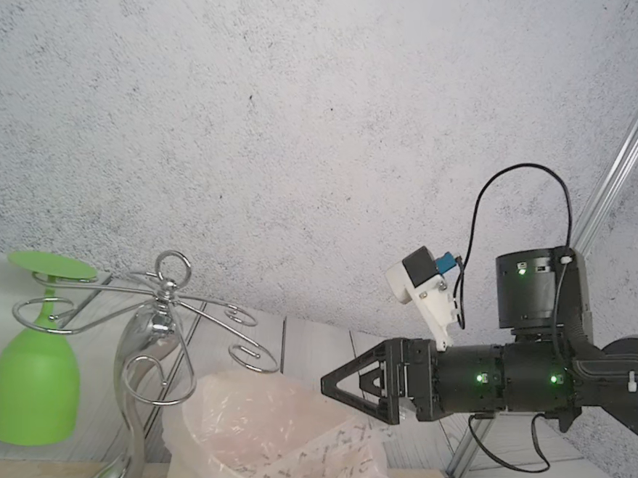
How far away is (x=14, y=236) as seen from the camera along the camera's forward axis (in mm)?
569

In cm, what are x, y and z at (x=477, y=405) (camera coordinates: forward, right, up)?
(37.7, 13.2, -12.9)

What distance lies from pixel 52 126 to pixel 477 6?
1.725 ft

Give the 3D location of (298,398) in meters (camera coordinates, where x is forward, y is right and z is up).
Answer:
(0.518, -0.021, -0.167)

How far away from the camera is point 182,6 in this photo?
56.7 cm

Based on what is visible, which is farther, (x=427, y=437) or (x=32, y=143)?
(x=427, y=437)

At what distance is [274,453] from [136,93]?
39.0cm

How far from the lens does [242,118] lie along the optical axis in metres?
0.621

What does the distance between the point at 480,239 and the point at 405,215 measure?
157mm

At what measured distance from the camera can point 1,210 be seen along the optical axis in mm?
558

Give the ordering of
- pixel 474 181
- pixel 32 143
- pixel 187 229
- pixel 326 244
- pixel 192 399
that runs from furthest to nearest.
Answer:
pixel 474 181
pixel 326 244
pixel 187 229
pixel 32 143
pixel 192 399

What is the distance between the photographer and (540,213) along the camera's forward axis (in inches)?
32.92

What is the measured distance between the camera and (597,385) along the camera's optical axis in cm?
32.8

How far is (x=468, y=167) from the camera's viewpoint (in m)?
0.758

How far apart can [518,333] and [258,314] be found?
0.414 meters

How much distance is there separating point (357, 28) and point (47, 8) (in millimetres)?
324

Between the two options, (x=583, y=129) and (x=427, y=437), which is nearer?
(x=583, y=129)

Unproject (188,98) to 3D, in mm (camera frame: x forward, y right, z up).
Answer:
(594, -142, 139)

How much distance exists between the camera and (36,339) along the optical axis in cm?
47.5

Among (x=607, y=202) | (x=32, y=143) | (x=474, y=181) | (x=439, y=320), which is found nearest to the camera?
(x=439, y=320)

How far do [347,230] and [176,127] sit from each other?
10.16 inches

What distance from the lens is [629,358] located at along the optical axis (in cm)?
31.8

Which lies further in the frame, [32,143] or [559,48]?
[559,48]
